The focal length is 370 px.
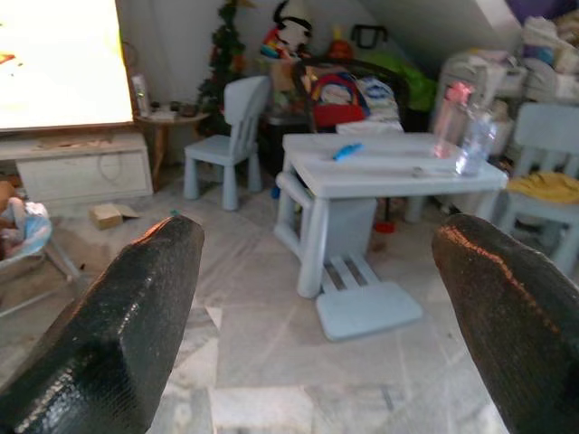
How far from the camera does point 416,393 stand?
1018 millimetres

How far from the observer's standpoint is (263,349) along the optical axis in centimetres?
111.0

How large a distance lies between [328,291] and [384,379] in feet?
1.154

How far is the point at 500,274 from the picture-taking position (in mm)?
72

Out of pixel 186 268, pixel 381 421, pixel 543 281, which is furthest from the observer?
pixel 381 421

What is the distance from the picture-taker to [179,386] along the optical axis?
3.262 ft

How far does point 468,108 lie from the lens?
132.3 cm

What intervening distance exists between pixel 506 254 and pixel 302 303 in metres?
1.257

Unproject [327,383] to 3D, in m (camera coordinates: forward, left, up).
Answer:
(1.025, -0.109, -0.481)

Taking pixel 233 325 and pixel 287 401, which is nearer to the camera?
pixel 287 401

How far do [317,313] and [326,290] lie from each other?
9.6 cm

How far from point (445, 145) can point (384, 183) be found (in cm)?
40.9

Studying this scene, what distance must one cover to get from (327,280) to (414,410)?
1.663 ft

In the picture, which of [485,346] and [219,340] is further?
[219,340]

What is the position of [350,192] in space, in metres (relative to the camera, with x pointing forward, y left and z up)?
(1.161, -0.194, 0.062)

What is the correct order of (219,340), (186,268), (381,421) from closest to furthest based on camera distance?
(186,268) < (381,421) < (219,340)

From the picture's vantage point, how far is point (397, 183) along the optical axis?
46.36 inches

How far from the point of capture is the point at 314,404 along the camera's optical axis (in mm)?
969

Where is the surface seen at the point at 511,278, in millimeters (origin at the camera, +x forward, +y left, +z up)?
(69, -42, -13)

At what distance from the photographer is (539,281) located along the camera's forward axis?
0.066 m

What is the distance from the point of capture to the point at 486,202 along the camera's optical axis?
1356 millimetres

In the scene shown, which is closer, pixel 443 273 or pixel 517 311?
pixel 517 311

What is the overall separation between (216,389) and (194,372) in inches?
3.29
